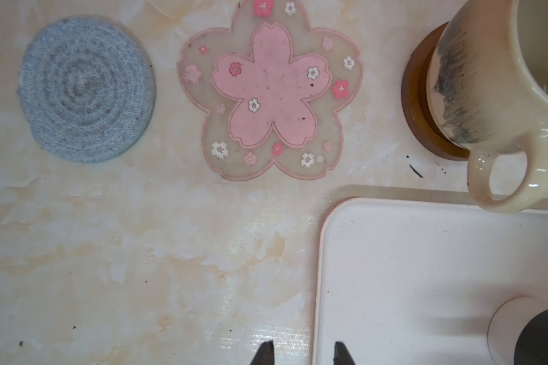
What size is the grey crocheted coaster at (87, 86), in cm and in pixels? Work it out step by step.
Actual size ≈ 10.5 cm
Edges: (24, 112), (149, 63)
Size in the image = √((149 - 24)² + (112 - 63)²) = 134 px
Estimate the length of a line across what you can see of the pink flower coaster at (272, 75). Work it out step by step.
Actual size ≈ 15.0 cm
Edges: (183, 88), (359, 85)
Size in the image = √((359 - 183)² + (88 - 85)²) = 176 px
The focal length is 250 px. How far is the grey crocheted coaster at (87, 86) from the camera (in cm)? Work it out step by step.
Depth = focal length · actual size / size in the image = 250 · 10.5 / 134 = 19.6 cm
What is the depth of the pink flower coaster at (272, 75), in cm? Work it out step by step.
Depth = focal length · actual size / size in the image = 250 · 15.0 / 176 = 21.3 cm
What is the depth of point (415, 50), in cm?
21.3
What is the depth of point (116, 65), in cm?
20.1
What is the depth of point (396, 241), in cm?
21.8
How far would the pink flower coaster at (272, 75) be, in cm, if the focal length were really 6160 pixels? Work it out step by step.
Depth = focal length · actual size / size in the image = 6160 · 15.0 / 176 = 525.0 cm
